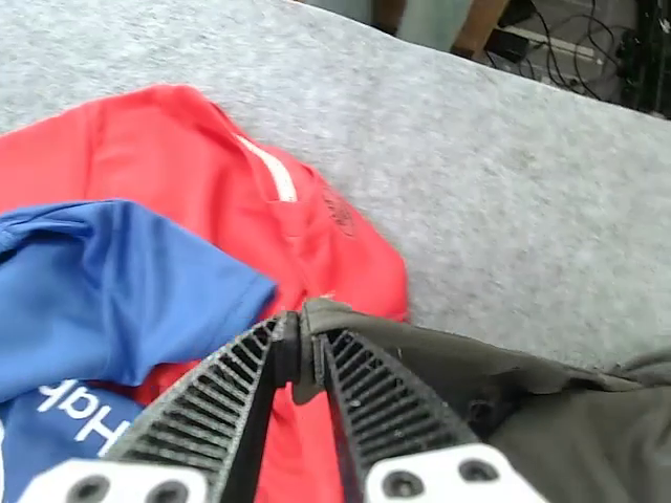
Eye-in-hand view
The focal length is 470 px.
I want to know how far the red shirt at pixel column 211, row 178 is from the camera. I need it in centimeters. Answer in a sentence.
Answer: From the viewpoint of this photo, the red shirt at pixel column 211, row 178 is 28.3 centimeters away.
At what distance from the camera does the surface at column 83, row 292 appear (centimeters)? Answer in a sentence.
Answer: Looking through the camera, the surface at column 83, row 292 is about 24.4 centimeters away.
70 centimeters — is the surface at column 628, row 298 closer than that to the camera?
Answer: yes
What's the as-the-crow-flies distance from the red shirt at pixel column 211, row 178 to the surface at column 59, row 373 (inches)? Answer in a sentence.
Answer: The segment joining the red shirt at pixel column 211, row 178 and the surface at column 59, row 373 has a length of 5.1 inches.
